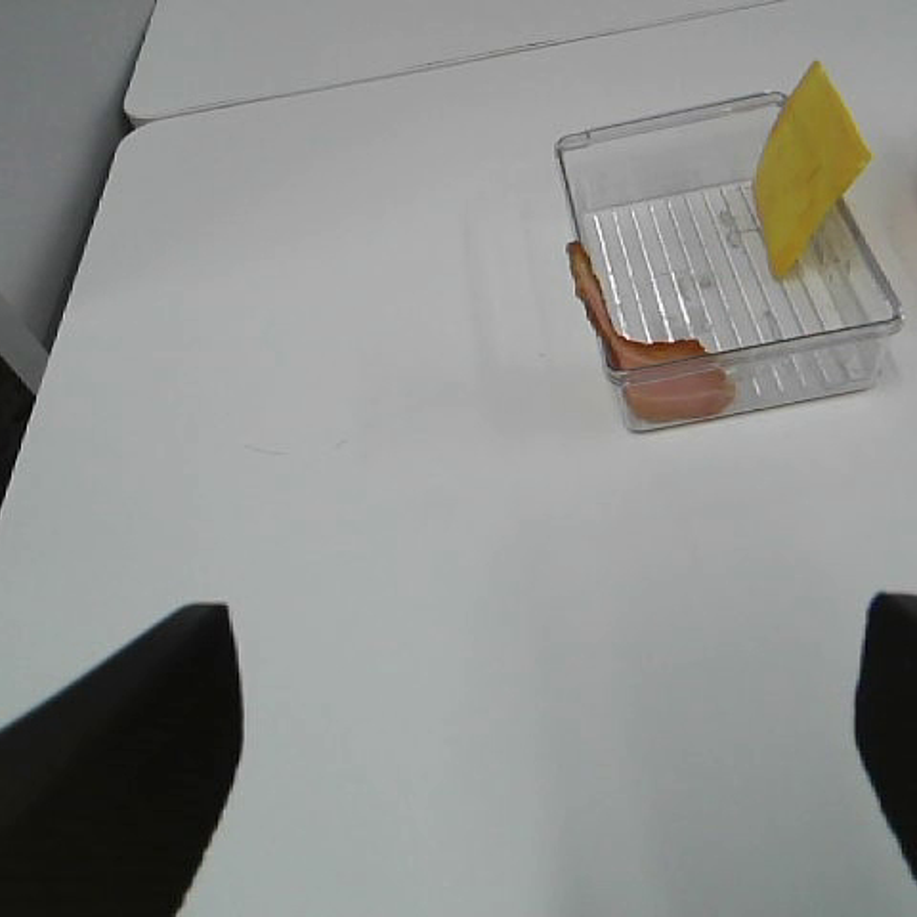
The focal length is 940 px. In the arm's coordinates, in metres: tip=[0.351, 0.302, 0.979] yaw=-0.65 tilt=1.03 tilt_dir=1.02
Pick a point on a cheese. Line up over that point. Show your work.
Cheese: pixel (814, 153)
Spot straight below the gripper: below the picture
Gap right in the picture: about 0.112 m
Gap up in the picture: about 0.354 m
Picture right, in the arm's axes = (cos(yaw), sin(yaw)) = (cos(-0.65), sin(-0.65)) = (0.796, -0.605)
Picture up, in the arm's axes = (-sin(yaw), cos(yaw)) = (0.605, 0.796)
Move = gap right * picture right + gap up * picture up = 0.112 * (0.796, -0.605) + 0.354 * (0.605, 0.796) = (0.303, 0.214) m
New position = tip + move = (0.351, 0.302) + (0.303, 0.214) = (0.654, 0.516) m
Length of the move = sqrt(0.303^2 + 0.214^2) = 0.371 m
Lined up before moving (within 0.02 m)? 0.371 >= 0.02, so no
